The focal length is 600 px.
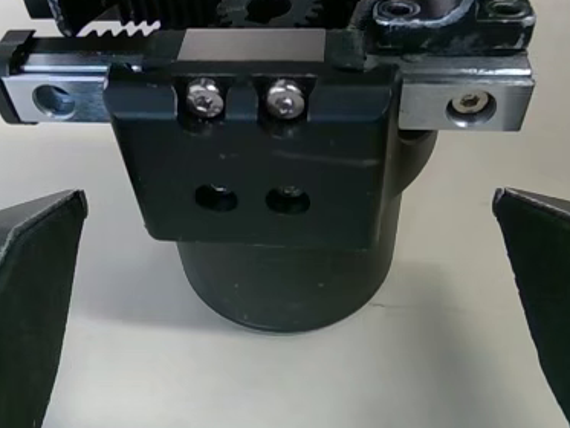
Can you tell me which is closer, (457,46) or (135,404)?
(457,46)

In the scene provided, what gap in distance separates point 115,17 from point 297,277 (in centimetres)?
5.4

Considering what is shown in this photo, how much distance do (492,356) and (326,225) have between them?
0.046 meters

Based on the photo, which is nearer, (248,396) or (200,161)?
(200,161)

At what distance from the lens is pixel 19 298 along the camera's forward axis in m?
0.071

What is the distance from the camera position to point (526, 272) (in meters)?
0.095

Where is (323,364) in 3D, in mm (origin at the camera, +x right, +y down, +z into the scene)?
(7, 27, 113)

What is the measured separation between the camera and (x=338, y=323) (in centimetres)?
11.9

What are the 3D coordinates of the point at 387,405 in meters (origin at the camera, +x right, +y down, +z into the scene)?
(0.017, 0.033, 0.108)

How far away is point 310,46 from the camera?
77mm

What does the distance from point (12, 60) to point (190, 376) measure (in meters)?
0.064

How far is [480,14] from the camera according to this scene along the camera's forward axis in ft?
0.252

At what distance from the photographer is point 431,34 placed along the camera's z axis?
0.079 meters

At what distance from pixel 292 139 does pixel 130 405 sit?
6.3cm

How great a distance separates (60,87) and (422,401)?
0.079 m

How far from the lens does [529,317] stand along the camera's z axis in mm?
95

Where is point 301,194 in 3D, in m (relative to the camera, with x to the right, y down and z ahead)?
(0.002, -0.003, 0.086)

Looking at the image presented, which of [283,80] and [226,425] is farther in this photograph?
[226,425]

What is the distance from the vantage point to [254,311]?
4.53 inches

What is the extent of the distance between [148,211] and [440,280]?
6.2cm

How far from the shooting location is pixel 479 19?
7.7 cm
